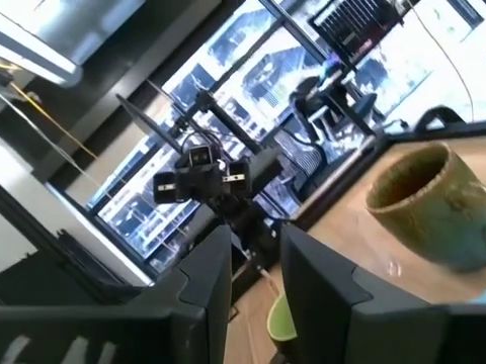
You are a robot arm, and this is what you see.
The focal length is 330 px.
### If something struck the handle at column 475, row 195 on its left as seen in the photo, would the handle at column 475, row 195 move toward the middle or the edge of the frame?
the edge

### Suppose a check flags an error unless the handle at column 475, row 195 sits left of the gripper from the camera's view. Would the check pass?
no

